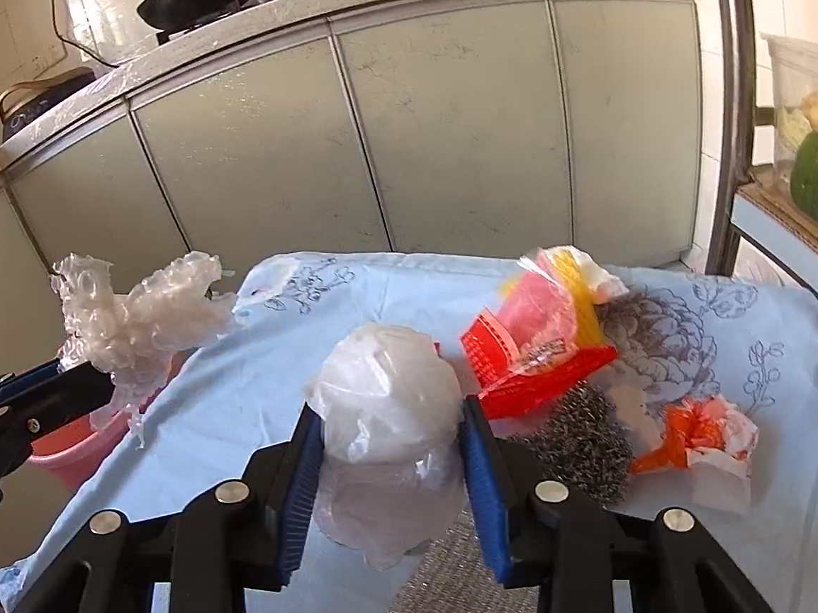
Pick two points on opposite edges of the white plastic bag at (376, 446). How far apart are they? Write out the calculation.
Real size ≈ 3.3 cm
Endpoints: (325, 448), (456, 443)
Apparent size = √((456 − 325)² + (448 − 443)²) = 131 px
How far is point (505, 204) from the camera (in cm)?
84.7
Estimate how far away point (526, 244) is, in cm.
90.5
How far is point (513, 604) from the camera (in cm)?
15.0
